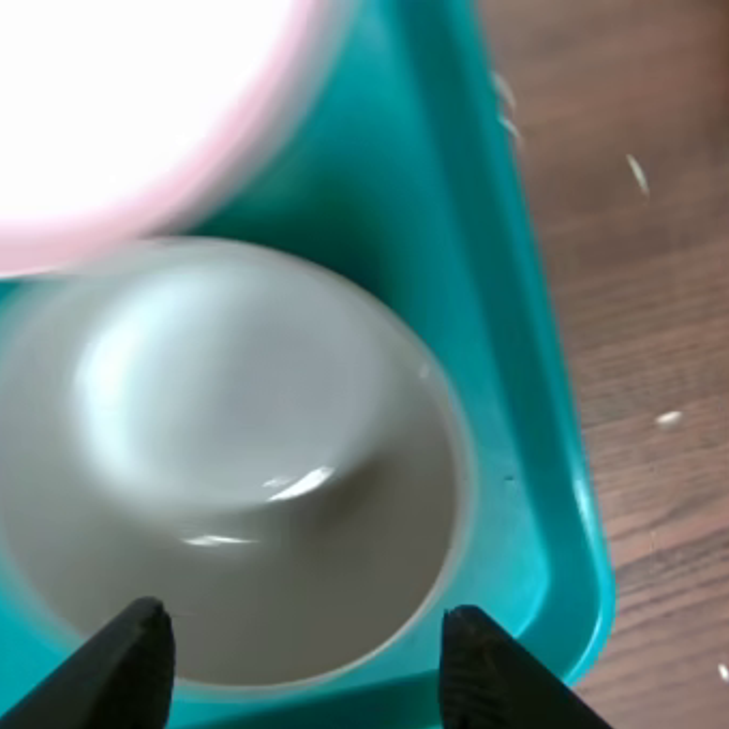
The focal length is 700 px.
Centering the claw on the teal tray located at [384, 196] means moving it 20 mm to the right and 37 mm up.
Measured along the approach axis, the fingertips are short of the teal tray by 114 mm.
